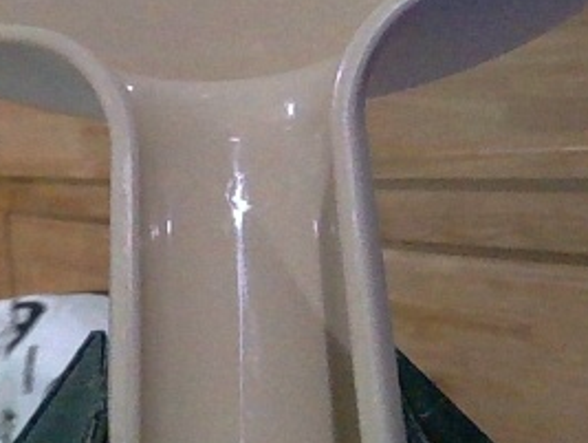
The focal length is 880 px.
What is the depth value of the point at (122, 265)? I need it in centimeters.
9.1 centimeters.
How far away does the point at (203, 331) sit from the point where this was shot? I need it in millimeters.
93 millimeters.
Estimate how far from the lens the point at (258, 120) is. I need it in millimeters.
106 millimeters.
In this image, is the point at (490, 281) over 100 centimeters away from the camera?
No.
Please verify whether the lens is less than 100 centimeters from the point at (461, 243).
Yes.
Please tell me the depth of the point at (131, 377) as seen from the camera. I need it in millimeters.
84 millimeters.
